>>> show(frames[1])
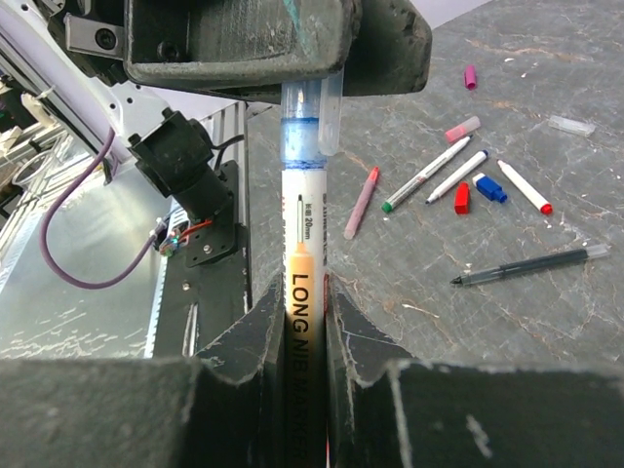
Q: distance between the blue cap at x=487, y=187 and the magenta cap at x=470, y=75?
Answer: 21.2 centimeters
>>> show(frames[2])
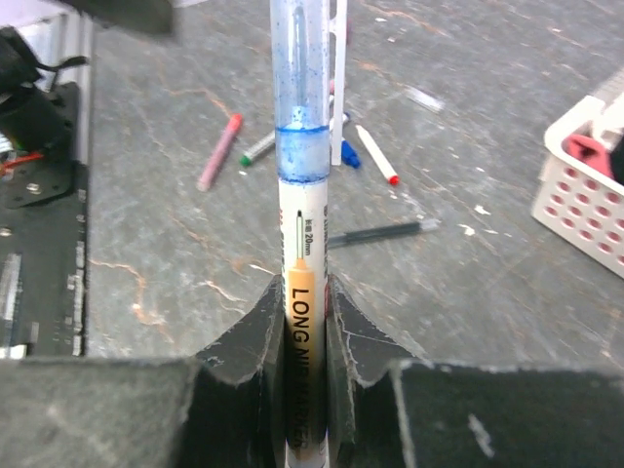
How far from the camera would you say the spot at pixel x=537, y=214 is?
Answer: 34.1 centimeters
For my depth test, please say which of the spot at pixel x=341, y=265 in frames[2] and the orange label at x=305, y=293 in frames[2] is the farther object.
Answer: the spot at pixel x=341, y=265 in frames[2]
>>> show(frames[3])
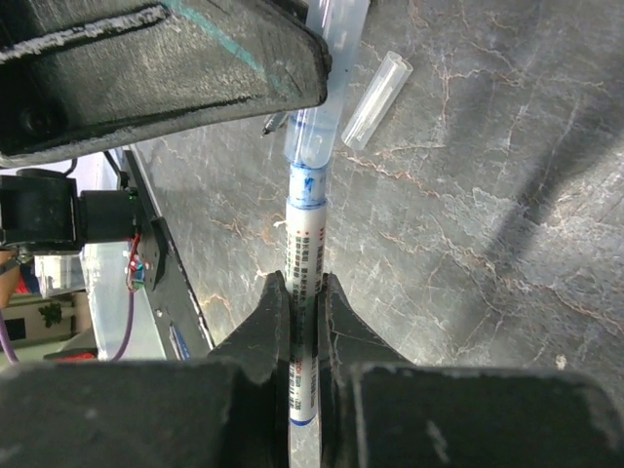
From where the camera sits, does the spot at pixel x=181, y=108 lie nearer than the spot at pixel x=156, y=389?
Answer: no
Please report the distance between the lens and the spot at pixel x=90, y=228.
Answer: 46.1 centimeters
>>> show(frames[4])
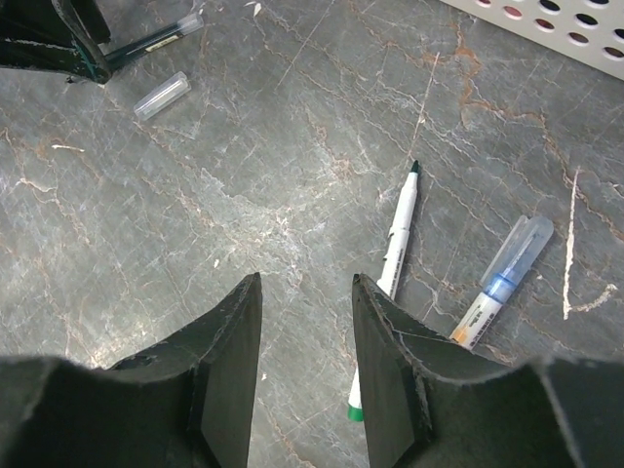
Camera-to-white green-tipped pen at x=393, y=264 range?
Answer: 20.9 centimeters
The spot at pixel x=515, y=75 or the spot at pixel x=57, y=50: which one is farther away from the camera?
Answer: the spot at pixel x=57, y=50
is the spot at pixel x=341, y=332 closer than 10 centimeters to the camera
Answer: no
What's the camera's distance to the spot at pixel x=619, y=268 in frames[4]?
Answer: 18.4 centimeters
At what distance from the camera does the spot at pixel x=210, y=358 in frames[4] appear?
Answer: 7.8 centimeters
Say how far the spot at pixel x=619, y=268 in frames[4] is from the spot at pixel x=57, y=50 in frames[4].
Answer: 32.3 centimeters
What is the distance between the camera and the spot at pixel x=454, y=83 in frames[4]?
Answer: 21.4 centimeters
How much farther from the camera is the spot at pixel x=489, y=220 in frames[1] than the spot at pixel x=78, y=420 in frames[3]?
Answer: 35.4 centimeters
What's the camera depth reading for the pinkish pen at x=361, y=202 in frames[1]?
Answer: 46.4 centimeters
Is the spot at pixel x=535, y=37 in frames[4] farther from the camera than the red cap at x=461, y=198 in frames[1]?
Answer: no
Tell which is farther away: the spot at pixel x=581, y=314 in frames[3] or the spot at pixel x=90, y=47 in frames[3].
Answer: the spot at pixel x=581, y=314 in frames[3]
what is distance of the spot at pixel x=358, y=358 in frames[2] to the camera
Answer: 7.8 centimeters
